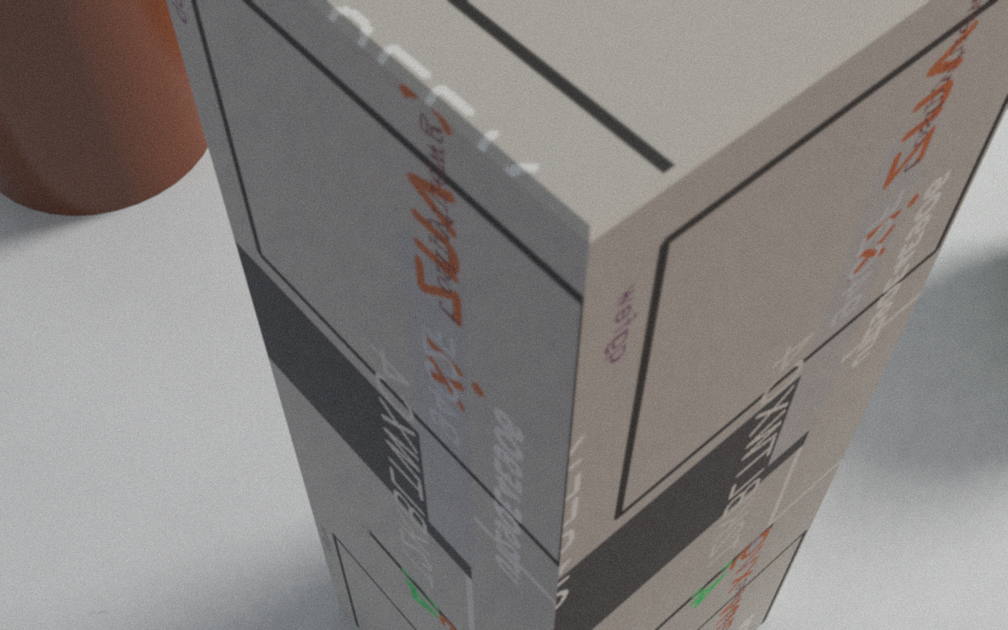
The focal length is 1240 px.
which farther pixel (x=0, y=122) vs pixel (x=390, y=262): pixel (x=0, y=122)
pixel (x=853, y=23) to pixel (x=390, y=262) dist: 5 cm
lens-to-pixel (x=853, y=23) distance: 11 cm
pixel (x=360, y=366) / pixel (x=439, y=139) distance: 6 cm
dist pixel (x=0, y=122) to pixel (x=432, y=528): 21 cm
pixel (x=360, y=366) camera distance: 16 cm
